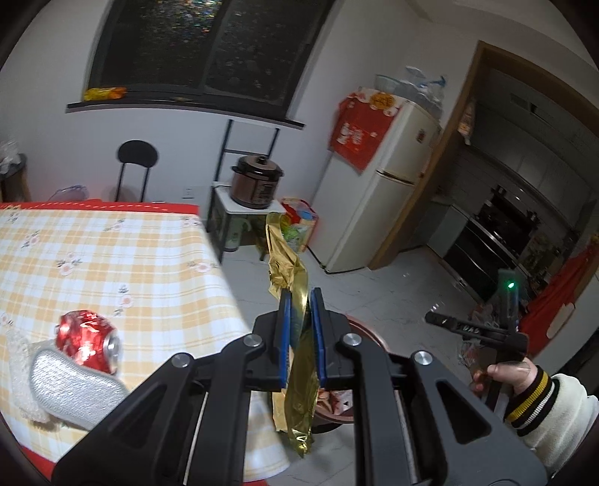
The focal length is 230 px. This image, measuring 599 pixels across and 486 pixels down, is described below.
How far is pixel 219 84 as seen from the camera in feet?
3.794

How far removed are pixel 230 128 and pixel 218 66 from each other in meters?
0.437

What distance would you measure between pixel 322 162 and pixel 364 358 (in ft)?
6.185

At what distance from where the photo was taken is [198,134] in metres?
1.198

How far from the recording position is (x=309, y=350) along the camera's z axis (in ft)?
0.337

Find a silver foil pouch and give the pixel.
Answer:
[71,388]

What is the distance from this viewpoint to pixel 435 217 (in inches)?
98.43

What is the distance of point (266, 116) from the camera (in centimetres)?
137.2

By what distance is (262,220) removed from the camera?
1.682 metres

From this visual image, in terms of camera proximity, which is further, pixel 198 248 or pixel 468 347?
pixel 468 347

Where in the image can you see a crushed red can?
[88,340]

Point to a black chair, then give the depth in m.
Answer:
(138, 153), 0.800 m

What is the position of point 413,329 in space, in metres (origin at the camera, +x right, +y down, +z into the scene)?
(0.902, 0.708, 1.567)

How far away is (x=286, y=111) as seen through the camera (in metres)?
1.503

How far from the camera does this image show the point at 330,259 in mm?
1725

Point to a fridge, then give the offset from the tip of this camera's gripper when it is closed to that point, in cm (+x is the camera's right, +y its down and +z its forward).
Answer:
(377, 190), offset (49.5, -34.7, 125.2)

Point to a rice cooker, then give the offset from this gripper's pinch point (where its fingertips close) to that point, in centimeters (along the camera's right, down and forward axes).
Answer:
(257,184), offset (-22.9, -32.9, 107.2)

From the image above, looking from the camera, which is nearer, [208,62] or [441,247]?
[208,62]

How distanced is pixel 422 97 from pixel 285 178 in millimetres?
1196

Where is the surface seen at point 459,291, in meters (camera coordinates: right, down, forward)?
(2.022, 0.654, 2.350)

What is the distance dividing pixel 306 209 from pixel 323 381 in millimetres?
1825

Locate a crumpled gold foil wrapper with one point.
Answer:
[295, 322]
